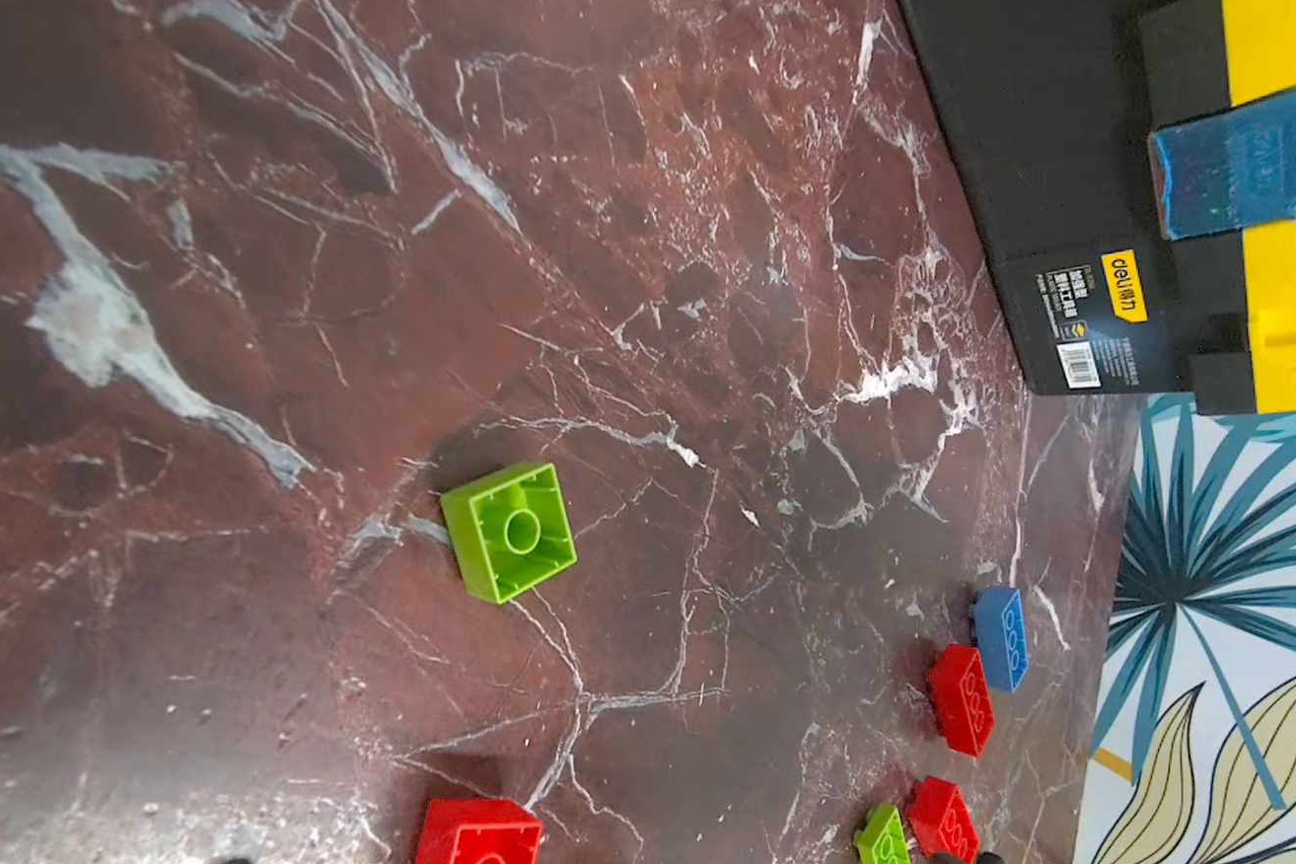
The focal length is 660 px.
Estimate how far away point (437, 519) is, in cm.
21.0
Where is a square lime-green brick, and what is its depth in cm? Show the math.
Position in the image: (507, 520)
Edges: (455, 551), (566, 516)
Size in pixels = sqrt((566 - 455)^2 + (551 - 516)^2) = 116 px
Real size ≈ 3.7 cm
Depth = focal length * real size / size in pixels = 660 * 3.7 / 116 = 21.1 cm
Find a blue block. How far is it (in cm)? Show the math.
Position in the image: (1000, 606)
Edges: (993, 586), (1009, 691)
Size in pixels = sqrt((1009 - 993)^2 + (691 - 586)^2) = 106 px
Real size ≈ 7.2 cm
Depth = focal length * real size / size in pixels = 660 * 7.2 / 106 = 44.8 cm
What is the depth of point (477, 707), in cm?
22.2
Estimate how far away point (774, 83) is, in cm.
30.7
